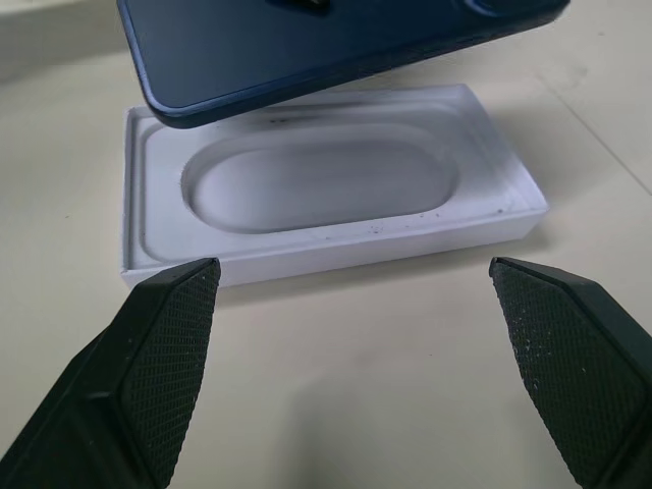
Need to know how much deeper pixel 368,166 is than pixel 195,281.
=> 126 millimetres.
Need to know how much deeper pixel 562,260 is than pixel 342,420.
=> 46 millimetres.
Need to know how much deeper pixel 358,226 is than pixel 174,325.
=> 93 millimetres.
